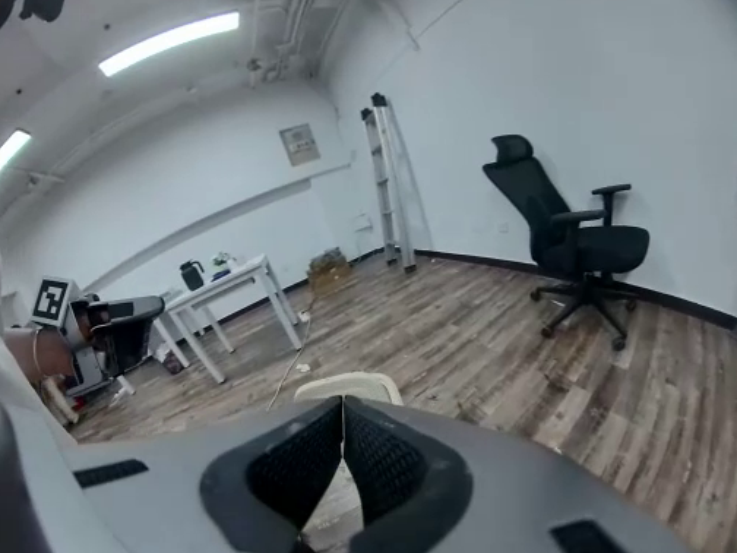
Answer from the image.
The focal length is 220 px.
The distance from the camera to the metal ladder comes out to 195.4 cm.
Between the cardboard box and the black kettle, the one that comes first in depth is the black kettle.
